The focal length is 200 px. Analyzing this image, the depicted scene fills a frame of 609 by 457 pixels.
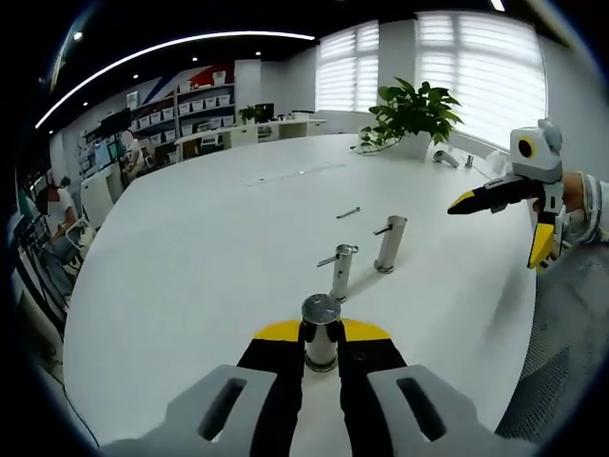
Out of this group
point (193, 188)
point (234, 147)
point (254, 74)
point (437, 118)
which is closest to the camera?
point (193, 188)

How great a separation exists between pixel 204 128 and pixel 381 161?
469.5 centimetres

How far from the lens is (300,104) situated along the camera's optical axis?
159.19 inches

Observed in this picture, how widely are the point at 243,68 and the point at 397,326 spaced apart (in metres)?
5.71

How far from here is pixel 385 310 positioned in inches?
7.01

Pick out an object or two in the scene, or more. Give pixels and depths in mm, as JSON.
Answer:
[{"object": "short silver metal pin", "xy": [320, 314], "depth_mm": 93}]

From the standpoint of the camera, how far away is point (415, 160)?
2.383 ft

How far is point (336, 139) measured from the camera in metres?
1.04

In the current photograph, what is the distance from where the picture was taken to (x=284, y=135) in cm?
362.0

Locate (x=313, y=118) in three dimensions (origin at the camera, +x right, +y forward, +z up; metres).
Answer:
(-0.087, 3.697, 2.351)

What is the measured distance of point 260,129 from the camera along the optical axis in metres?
3.71

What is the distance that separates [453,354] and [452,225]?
0.830 ft

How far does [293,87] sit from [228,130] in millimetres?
2804

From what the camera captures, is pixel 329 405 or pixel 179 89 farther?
pixel 179 89

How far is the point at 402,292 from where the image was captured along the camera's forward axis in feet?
0.64

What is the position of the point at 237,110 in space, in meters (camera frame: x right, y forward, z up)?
(-1.985, 4.037, 2.998)

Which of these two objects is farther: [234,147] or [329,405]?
[234,147]

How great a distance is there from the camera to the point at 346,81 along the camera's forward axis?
280.0 cm
